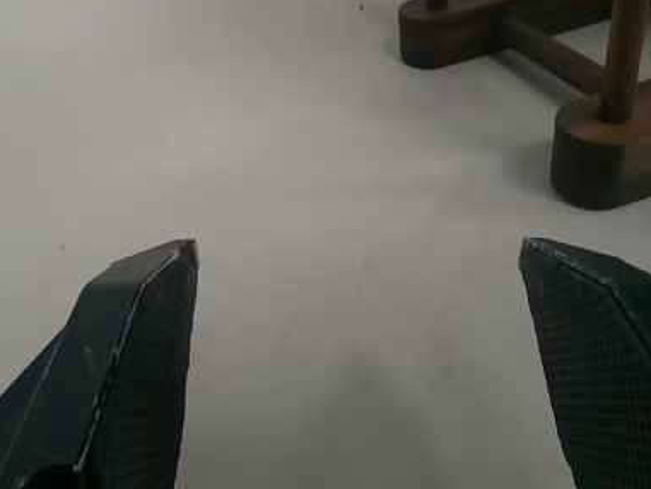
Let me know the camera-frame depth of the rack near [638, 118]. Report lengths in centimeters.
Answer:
16.7cm
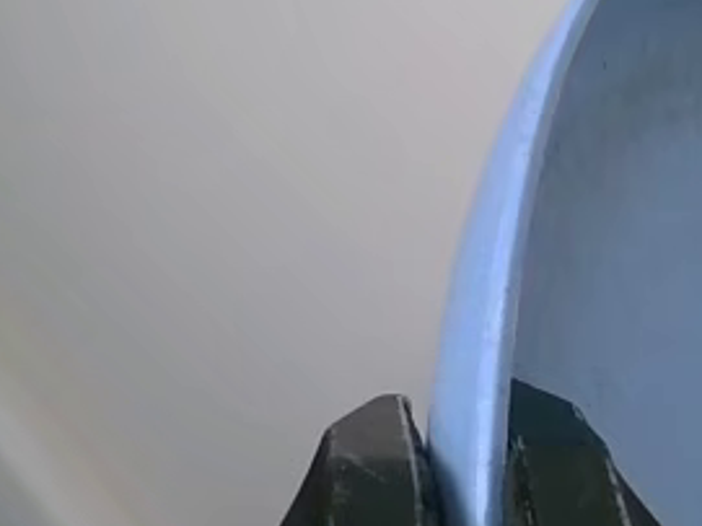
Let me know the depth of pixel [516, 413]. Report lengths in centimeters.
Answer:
7.8cm
